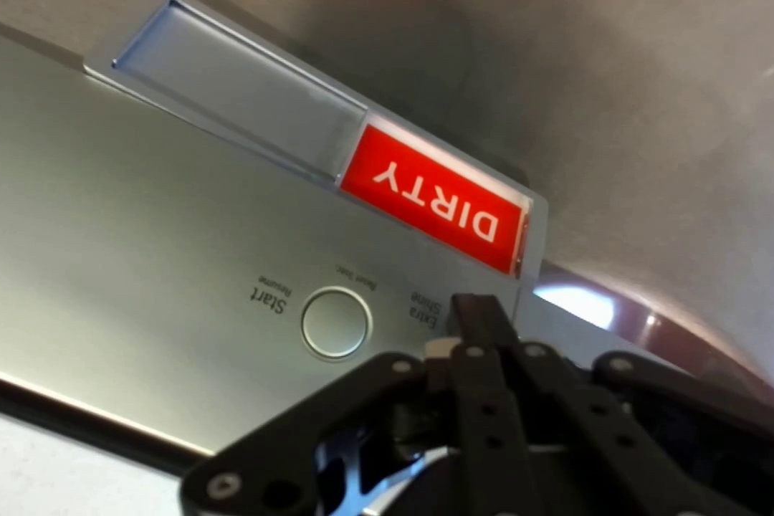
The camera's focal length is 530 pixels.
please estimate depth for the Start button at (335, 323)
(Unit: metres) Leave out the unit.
0.165
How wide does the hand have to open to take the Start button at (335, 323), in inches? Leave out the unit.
0.8
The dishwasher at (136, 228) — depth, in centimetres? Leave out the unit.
15.5
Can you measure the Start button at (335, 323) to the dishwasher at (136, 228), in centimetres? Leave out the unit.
6.5
